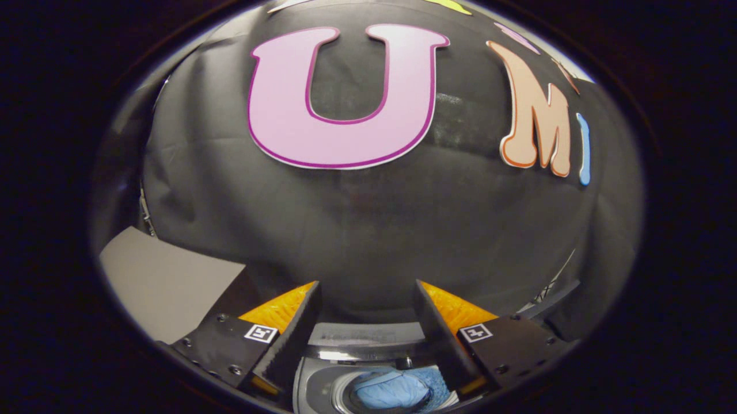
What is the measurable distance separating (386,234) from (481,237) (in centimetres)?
17.7

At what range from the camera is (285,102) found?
0.188 meters

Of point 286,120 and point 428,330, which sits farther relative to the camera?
point 286,120

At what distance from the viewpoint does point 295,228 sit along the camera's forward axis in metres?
0.268

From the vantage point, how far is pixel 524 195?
268mm

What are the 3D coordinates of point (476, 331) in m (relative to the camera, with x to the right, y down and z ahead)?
(0.049, 0.063, 0.062)

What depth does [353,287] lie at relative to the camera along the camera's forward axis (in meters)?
0.325

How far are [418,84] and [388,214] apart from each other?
211 millimetres

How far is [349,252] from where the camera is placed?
29.1 cm

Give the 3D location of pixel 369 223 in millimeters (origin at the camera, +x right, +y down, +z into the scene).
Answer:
(-5, 16, 272)

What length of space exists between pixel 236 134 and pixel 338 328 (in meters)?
0.403

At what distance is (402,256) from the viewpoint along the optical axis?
0.302 metres

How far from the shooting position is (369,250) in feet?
0.958

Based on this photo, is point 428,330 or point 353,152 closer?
point 428,330

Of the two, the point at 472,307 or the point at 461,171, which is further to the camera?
the point at 461,171

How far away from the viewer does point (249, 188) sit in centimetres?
23.7

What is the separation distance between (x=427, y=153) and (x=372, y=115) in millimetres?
90
